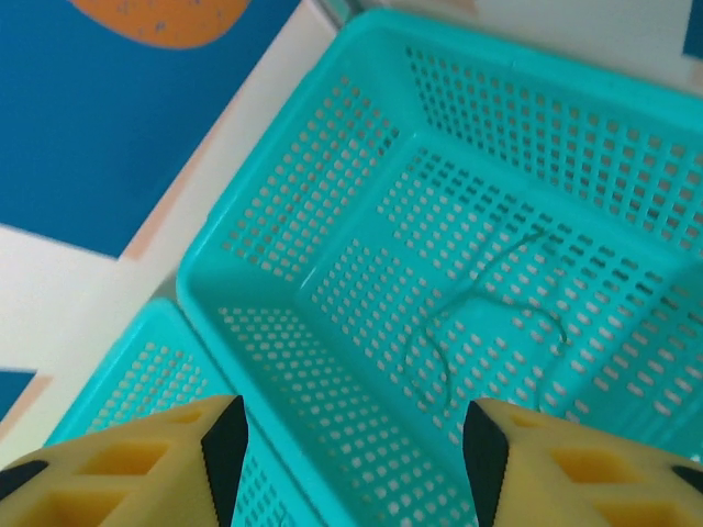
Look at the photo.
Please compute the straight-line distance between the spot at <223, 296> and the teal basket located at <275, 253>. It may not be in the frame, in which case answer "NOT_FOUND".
~5.8 cm
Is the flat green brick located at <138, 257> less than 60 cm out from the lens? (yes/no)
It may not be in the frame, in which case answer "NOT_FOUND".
NOT_FOUND
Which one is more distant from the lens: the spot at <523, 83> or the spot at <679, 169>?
the spot at <523, 83>
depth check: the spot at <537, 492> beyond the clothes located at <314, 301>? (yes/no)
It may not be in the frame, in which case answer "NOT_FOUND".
NOT_FOUND
